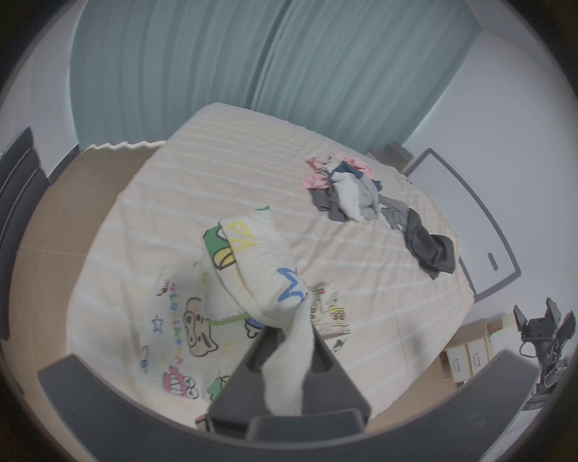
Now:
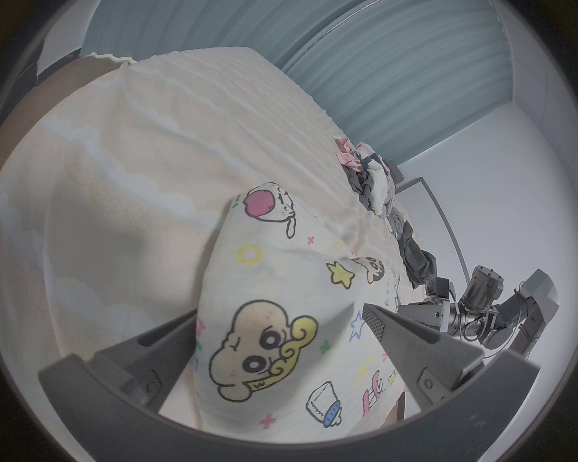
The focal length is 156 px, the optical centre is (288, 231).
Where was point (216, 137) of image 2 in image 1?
[180, 236]
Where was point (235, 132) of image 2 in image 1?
[191, 226]
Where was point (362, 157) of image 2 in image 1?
[330, 171]
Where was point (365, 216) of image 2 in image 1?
[330, 233]
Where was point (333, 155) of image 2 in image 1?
[295, 185]
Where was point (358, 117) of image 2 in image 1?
[341, 116]
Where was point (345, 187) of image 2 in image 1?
[303, 215]
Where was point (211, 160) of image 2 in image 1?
[178, 254]
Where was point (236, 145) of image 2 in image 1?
[192, 236]
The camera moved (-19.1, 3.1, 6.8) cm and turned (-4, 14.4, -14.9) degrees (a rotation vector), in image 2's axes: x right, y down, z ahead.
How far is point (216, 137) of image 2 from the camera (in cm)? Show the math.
In image 1: (180, 236)
Lens distortion: too large to triangulate
Estimated depth ≈ 14.3 cm
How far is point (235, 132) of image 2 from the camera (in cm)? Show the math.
In image 1: (191, 226)
Lens distortion: too large to triangulate
Estimated depth ≈ 16.6 cm
